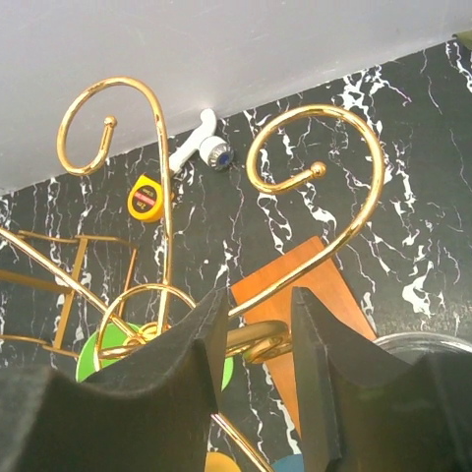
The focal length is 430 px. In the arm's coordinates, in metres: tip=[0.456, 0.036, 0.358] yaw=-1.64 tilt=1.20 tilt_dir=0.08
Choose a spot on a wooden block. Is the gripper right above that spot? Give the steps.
Wooden block: pixel (323, 279)
Where the gripper would land: (371, 344)
Offset right in the picture ≈ -0.044 m
Offset up in the picture ≈ 0.070 m
Picture right, in the arm's axes = (cos(yaw), sin(yaw)) = (cos(-1.64), sin(-1.64)) = (-0.069, -0.998)
Picture up, in the arm's axes = (-sin(yaw), cos(yaw)) = (0.998, -0.069)
Move = offset right × picture right + offset up × picture up = -0.044 × (-0.069, -0.998) + 0.070 × (0.998, -0.069) = (0.073, 0.039) m
Goal = tip + move = (0.456, 0.036) + (0.073, 0.039) = (0.529, 0.075) m
Length of the move = √(0.073² + 0.039²) = 0.083 m
Lined up (within 0.02 m)? 0.083 ≥ 0.02, so no
